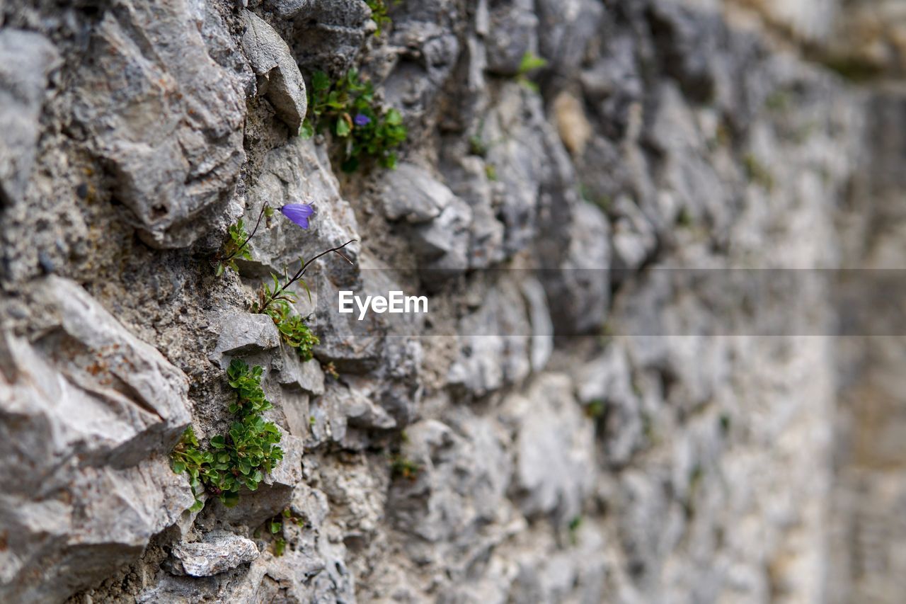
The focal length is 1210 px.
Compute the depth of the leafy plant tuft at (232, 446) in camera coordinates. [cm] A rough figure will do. 73 centimeters
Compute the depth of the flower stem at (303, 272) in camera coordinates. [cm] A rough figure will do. 79 centimeters
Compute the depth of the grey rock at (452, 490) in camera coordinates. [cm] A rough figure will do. 94 centimeters
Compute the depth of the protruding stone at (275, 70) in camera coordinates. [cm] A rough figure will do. 74 centimeters
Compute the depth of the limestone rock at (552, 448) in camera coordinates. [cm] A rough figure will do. 109 centimeters
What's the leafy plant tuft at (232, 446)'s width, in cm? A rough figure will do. 6 centimeters
